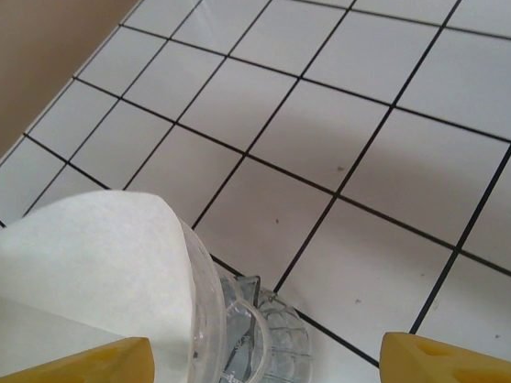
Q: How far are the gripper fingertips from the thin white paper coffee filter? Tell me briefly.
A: 7.6 cm in a straight line.
